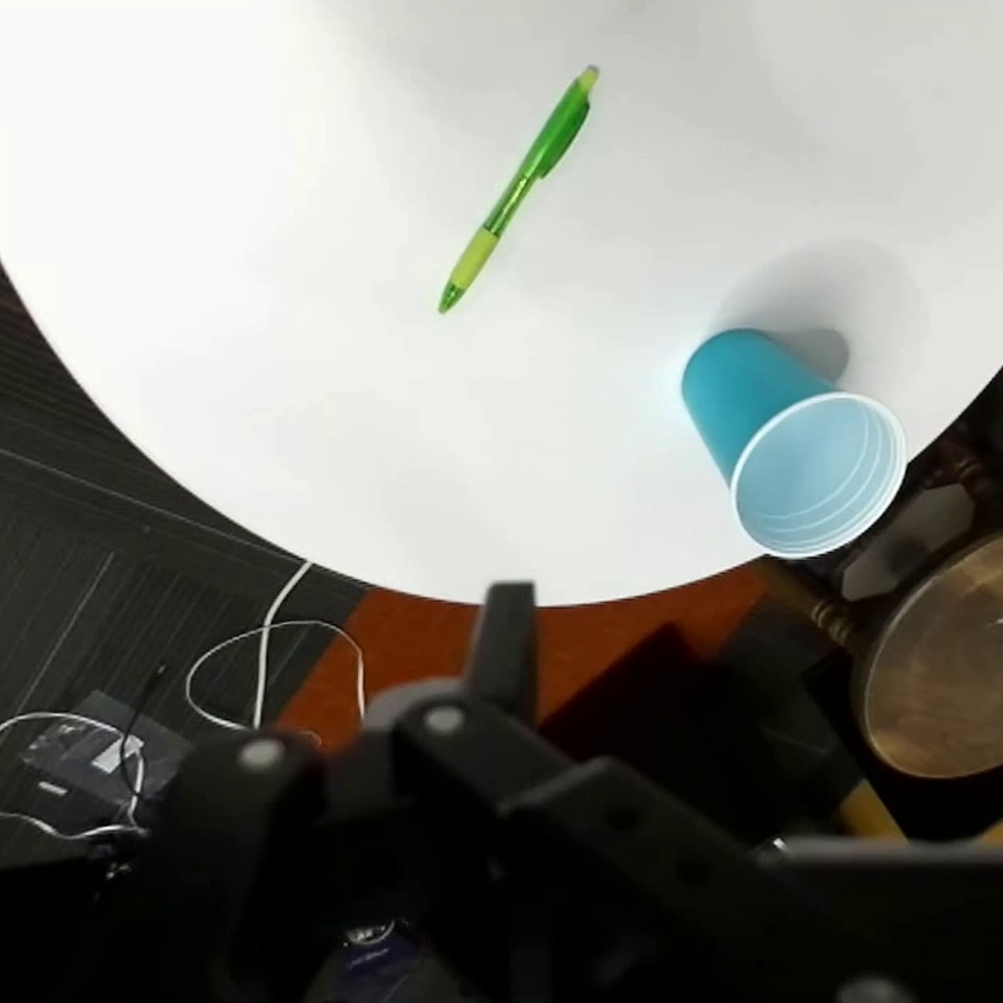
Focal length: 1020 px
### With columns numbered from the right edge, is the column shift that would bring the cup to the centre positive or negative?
Positive.

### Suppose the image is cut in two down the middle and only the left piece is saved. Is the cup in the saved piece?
No.

